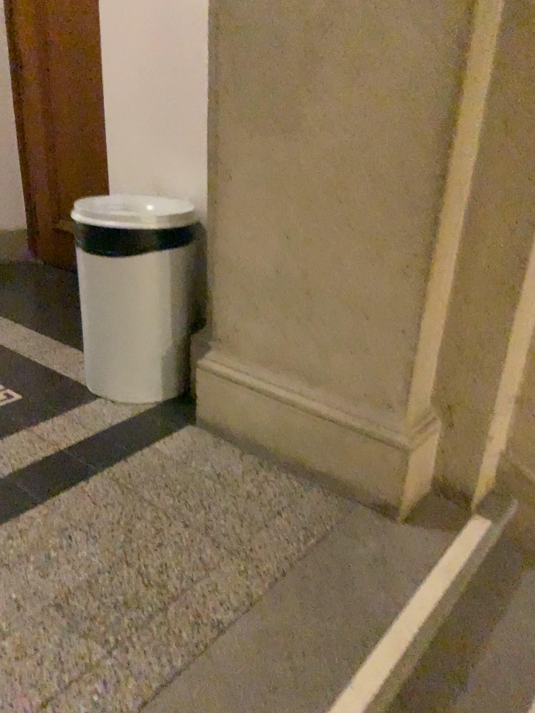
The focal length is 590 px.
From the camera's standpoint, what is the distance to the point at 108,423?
2.17 meters

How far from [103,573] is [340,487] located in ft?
2.42

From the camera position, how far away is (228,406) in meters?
2.02

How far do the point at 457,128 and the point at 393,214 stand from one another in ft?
0.81

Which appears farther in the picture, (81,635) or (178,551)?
(178,551)

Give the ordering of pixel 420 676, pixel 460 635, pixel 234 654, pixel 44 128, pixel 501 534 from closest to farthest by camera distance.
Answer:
pixel 234 654 → pixel 420 676 → pixel 460 635 → pixel 501 534 → pixel 44 128

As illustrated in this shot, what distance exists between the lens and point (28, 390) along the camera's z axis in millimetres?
2395

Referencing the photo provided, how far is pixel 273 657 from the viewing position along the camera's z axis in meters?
1.29

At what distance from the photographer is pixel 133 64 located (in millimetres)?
2332

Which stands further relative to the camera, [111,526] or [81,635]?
[111,526]

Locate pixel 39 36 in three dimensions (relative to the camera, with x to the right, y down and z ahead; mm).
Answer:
(-1333, -1833, 3463)

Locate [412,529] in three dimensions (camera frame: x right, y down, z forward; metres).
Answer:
(0.42, 0.52, 1.71)

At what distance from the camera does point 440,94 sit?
1345mm

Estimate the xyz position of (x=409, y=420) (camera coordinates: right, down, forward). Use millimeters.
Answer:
(398, 200, 1640)

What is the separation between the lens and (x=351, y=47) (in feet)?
4.71

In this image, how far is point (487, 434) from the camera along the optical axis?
5.52ft

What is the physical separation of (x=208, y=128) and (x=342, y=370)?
3.03ft

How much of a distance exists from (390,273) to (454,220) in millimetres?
204

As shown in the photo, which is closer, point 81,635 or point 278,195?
point 81,635

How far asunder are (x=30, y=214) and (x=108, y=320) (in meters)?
2.22

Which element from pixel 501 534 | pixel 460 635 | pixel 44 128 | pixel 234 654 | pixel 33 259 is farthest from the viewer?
pixel 33 259

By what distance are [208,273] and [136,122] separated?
2.64 feet

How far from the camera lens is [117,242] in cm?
203
